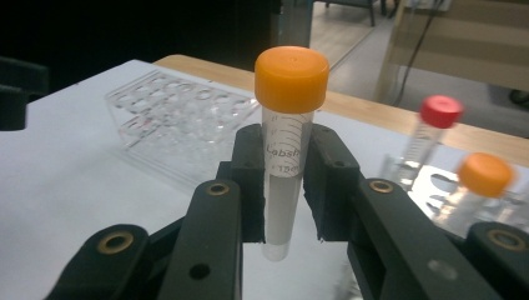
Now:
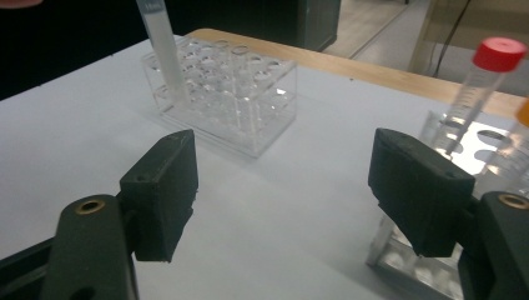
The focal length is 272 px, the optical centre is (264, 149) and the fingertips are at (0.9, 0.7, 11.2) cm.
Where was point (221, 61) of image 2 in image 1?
[187, 100]
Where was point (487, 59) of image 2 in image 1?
[431, 116]
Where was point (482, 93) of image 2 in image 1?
[429, 144]
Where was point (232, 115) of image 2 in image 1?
[199, 154]
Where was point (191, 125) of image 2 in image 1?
[158, 161]
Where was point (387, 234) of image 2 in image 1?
[348, 281]
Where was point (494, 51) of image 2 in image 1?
[436, 111]
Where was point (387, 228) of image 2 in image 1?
[348, 274]
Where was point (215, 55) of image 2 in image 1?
[181, 93]
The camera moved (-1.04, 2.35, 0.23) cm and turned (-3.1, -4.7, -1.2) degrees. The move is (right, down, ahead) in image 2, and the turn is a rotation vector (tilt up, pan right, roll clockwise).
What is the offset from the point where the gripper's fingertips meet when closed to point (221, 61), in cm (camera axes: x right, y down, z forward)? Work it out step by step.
Same point in image 1: (187, 100)
Lens distortion: small
Without the rotation = (187, 100) rotated by (3.1, 4.7, 1.2) degrees = (211, 84)
Parallax in y = 84 − 61 = 23 px
Pixels from centre = 84 − 149 = -65 px
Depth = (focal length × move down − pixels from centre × move ahead) ÷ parallax = (272 × 2.35 − (-65) × 0.23) ÷ 23 = (639.2 − (-14.95)) ÷ 23 = 654.15 ÷ 23 = 28.4 cm
Right of the camera = (x − centre x) × depth ÷ focal length = (221 − 264) × 28.4 ÷ 272 = -4.5 cm
Down from the camera = (y − centre y) × depth ÷ focal length = (61 − 149) × 28.4 ÷ 272 = -9.2 cm
From the fingertips = (right, down, depth) − fingertips = (-4.5, -9.2, 28.4) − (0.9, 0.7, 11.2) = (-5.4, -9.9, 17.2) cm
Between the fingers? no
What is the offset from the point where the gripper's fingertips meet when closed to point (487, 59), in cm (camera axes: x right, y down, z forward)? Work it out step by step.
Same point in image 1: (431, 116)
Lens distortion: small
Without the rotation = (431, 116) rotated by (3.1, 4.7, 1.2) degrees = (466, 103)
Parallax in y = 103 − 59 = 44 px
Pixels from centre = 103 − 149 = -46 px
Depth = (focal length × move down − pixels from centre × move ahead) ÷ parallax = (272 × 2.35 − (-46) × 0.23) ÷ 44 = (639.2 − (-10.58)) ÷ 44 = 649.78 ÷ 44 = 14.8 cm
Right of the camera ≈ 12.3 cm
Down from the camera ≈ -5.0 cm
From the fingertips = (right, down, depth) − fingertips = (12.3, -5.0, 14.8) − (0.9, 0.7, 11.2) = (11.4, -5.7, 3.6) cm
Between the fingers? no
